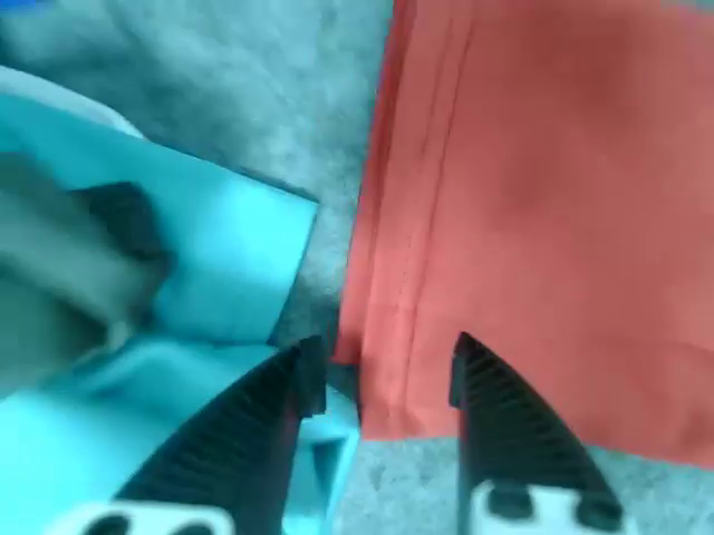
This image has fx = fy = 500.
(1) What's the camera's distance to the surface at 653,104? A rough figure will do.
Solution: Its depth is about 0.16 meters.
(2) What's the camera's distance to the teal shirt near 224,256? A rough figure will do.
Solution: Its depth is about 0.16 meters.
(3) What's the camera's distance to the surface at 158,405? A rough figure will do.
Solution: Its depth is about 0.13 meters.
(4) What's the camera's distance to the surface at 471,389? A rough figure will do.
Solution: Its depth is about 0.11 meters.
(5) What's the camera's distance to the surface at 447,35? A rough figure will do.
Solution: Its depth is about 0.15 meters.
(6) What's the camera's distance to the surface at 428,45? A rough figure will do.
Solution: Its depth is about 0.15 meters.
